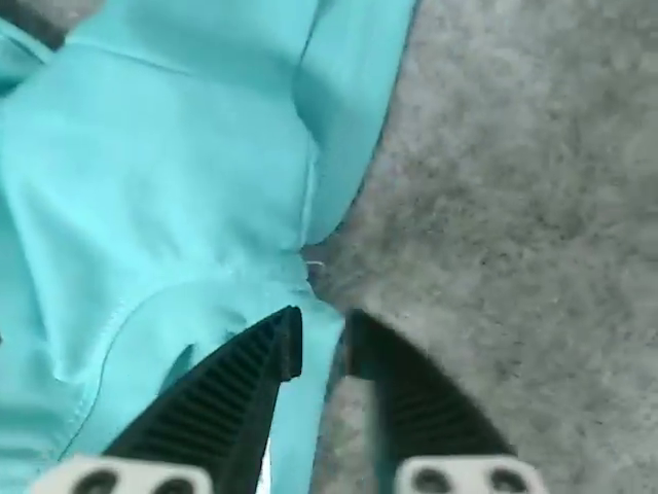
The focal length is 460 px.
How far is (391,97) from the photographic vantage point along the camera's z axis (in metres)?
0.138

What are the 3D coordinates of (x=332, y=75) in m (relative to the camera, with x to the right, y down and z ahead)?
(-0.002, -0.049, 0.131)

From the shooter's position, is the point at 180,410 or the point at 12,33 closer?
the point at 180,410

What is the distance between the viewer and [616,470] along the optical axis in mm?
190

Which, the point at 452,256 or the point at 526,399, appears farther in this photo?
the point at 526,399

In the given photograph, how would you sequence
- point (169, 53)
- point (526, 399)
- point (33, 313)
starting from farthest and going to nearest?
point (526, 399), point (33, 313), point (169, 53)

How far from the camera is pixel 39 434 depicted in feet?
0.527

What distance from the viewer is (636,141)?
144 millimetres

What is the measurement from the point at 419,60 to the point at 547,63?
0.123ft

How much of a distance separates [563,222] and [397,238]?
0.055 meters

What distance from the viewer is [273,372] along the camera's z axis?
110 mm

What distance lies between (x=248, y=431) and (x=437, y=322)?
0.092m

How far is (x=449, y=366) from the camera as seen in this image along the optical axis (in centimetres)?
17.0

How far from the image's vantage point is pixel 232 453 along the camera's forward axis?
0.269 feet

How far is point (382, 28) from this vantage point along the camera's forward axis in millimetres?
131

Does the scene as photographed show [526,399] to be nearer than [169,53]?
No

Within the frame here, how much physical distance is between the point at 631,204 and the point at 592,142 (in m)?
0.026

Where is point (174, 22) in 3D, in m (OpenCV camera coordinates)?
(-0.045, -0.061, 0.126)

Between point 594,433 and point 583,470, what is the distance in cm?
1.9

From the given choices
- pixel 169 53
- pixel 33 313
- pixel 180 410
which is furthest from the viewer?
pixel 33 313

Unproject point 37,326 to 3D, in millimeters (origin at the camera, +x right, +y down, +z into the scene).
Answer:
(-98, 26, 151)

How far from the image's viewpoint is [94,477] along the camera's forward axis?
0.071 m

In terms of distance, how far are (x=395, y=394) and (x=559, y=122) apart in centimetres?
10.0
